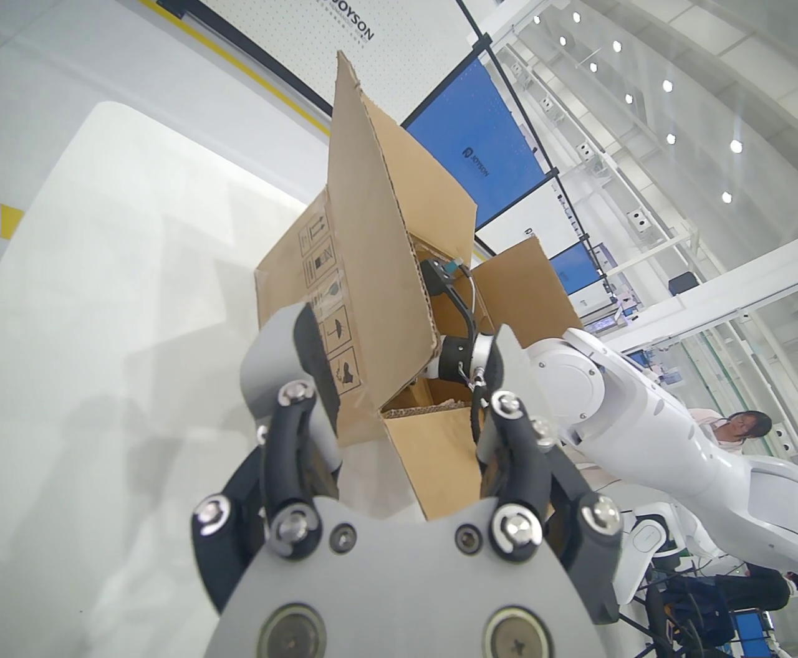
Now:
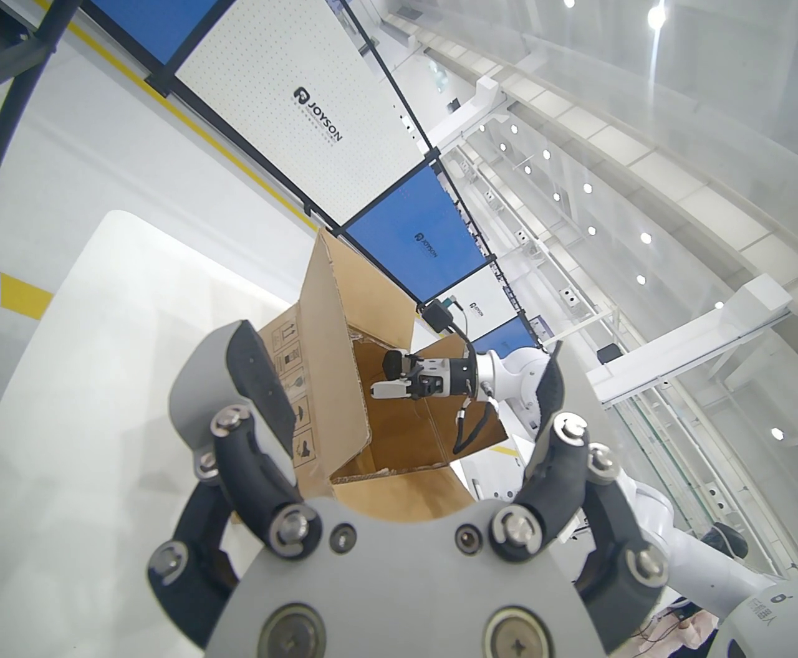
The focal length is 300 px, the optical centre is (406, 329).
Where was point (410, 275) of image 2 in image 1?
hidden
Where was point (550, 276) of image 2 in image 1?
[617, 197]
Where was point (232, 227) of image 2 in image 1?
[263, 155]
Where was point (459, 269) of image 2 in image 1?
[513, 190]
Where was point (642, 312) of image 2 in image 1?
[724, 236]
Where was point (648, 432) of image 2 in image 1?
[716, 369]
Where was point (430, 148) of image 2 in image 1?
[479, 36]
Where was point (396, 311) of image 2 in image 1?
[452, 211]
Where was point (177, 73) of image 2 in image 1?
out of view
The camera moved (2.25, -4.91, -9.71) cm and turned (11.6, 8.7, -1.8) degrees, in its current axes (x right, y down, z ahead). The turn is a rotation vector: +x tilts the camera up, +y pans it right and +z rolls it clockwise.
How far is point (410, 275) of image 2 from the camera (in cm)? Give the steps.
Same point in image 1: hidden, so can't triangulate
Depth ~ 328.8 cm
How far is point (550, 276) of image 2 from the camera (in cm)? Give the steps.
Same point in image 1: (617, 197)
Lens distortion: small
Without the rotation = (617, 197) rotated by (-11.6, -8.7, 1.8) degrees = (548, 277)
Parallax in x = 548 - 550 = -2 px, too small to triangulate
Depth ~ 644.1 cm
